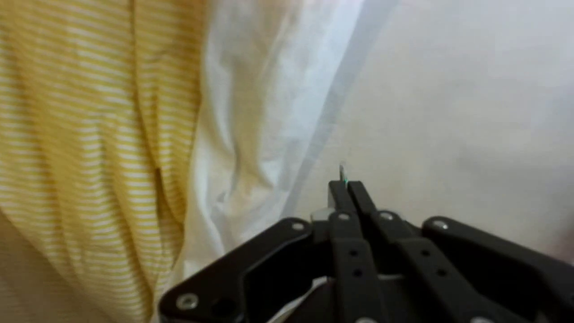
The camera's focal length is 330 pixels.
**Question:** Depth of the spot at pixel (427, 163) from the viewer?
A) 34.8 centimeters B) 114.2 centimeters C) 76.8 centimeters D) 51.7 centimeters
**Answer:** A) 34.8 centimeters

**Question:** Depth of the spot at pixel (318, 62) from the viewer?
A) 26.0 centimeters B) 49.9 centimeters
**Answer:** A) 26.0 centimeters

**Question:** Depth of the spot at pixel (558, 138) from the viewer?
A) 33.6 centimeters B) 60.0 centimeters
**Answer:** A) 33.6 centimeters

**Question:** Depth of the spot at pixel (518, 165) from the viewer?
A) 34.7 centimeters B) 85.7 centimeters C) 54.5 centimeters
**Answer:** A) 34.7 centimeters

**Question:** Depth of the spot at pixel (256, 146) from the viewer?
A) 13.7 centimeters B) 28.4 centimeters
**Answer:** B) 28.4 centimeters

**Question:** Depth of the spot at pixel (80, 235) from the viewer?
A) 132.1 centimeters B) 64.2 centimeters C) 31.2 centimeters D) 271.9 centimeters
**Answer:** C) 31.2 centimeters

